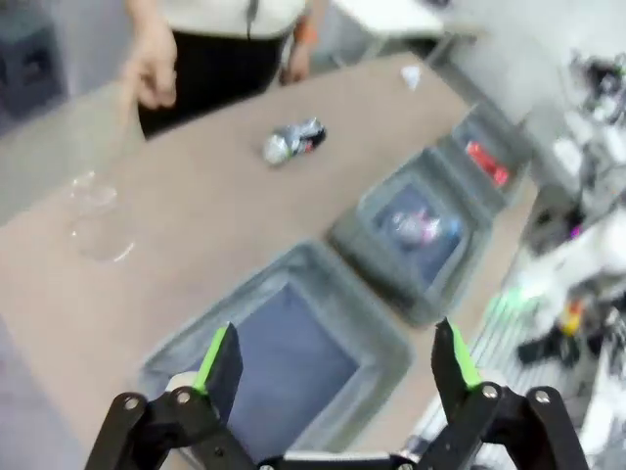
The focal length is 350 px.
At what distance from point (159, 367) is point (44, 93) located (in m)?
1.729

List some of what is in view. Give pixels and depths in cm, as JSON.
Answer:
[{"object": "dark can", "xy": [292, 141], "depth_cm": 56.7}]

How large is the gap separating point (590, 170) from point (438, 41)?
1.876m

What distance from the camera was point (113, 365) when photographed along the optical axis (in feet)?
1.164

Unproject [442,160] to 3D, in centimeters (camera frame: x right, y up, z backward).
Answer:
(24.2, 15.6, -64.6)

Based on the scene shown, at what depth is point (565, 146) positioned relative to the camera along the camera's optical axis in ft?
5.007

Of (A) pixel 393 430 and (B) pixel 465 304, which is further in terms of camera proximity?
(B) pixel 465 304

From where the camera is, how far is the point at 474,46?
9.684 feet

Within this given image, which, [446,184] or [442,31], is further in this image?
[442,31]

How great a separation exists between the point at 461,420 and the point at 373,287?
0.457 metres

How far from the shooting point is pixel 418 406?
0.486 metres

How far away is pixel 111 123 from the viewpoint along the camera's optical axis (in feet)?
4.763

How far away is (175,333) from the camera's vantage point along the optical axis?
32.8 cm

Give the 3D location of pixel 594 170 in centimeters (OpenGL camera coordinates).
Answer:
(176.9, 44.9, -174.6)

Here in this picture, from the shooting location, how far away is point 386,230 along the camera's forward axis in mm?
594

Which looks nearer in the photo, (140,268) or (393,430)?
(140,268)

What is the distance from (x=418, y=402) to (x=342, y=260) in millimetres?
251

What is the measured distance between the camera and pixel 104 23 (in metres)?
1.235
